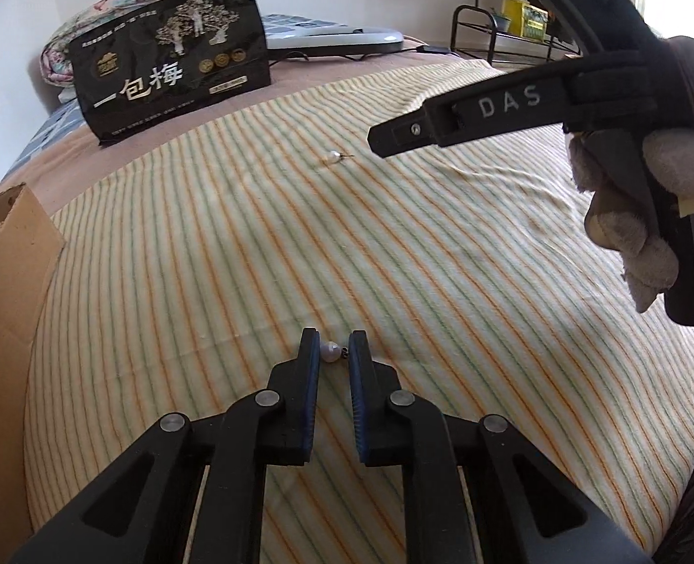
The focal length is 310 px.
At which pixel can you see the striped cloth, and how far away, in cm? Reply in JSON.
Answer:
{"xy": [428, 271], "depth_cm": 15.1}

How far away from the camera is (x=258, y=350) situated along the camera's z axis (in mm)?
127

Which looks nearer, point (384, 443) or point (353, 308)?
point (384, 443)

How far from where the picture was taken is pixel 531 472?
0.05m

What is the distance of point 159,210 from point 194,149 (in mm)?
76

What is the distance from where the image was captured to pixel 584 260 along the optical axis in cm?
15.5

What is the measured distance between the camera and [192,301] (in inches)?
5.48

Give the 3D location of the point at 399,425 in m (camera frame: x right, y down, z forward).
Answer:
(0.014, 0.036, 0.071)

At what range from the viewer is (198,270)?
150 mm

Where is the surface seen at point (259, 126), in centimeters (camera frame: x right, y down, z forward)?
(-7.6, -13.6, 23.6)

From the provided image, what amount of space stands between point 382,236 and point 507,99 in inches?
3.96

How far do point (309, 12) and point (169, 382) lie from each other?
5.860ft

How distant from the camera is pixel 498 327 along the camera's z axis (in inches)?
5.22

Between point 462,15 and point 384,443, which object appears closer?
point 384,443

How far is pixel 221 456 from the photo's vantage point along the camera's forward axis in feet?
0.17

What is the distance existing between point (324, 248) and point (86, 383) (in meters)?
0.15

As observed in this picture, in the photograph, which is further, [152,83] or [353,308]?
[152,83]

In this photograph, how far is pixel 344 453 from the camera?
104mm

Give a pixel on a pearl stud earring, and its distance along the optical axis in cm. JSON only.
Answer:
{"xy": [329, 352], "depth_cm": 12.3}

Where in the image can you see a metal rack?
[501,37]
